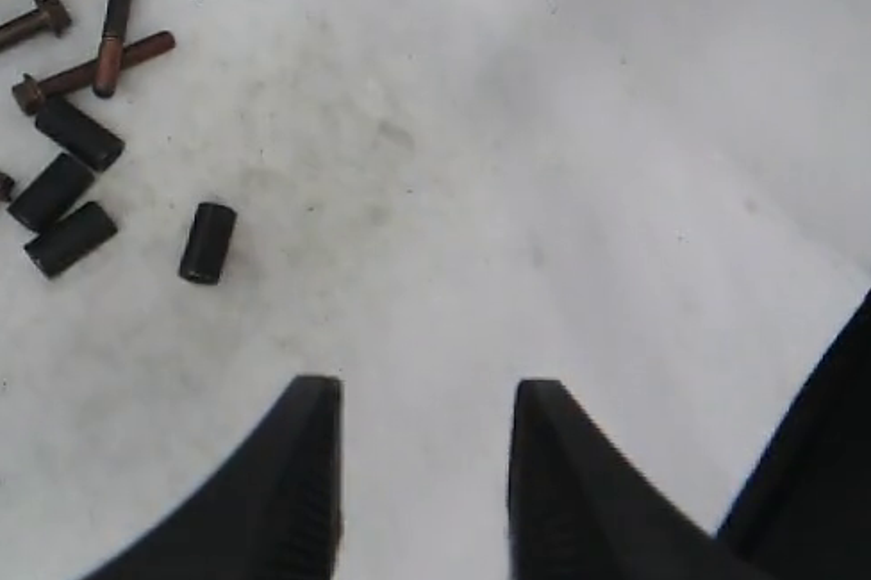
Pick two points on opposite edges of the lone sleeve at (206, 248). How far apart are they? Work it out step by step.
True span ≈ 3.5 cm
Opposite edges: (196, 282), (219, 205)
Span in pixels = √((219 - 196)² + (282 - 205)²) = 80 px
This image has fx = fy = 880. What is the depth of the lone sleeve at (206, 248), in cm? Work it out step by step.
Depth = focal length · true span / span in pixels = 880 · 3.5 / 80 = 38.5 cm
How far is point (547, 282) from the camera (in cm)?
43.1
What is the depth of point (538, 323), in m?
0.424
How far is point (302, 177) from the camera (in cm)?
41.5
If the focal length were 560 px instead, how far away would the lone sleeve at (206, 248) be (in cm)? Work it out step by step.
Depth = focal length · true span / span in pixels = 560 · 3.5 / 80 = 24.5 cm
